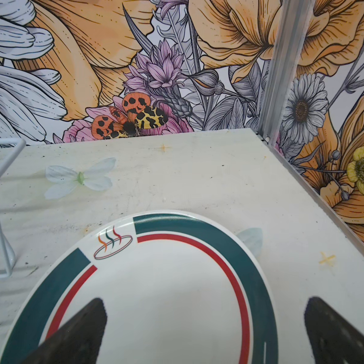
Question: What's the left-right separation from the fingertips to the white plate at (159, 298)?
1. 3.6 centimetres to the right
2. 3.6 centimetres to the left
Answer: 2. 3.6 centimetres to the left

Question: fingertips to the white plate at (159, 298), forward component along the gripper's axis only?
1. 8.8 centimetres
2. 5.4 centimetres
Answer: 2. 5.4 centimetres

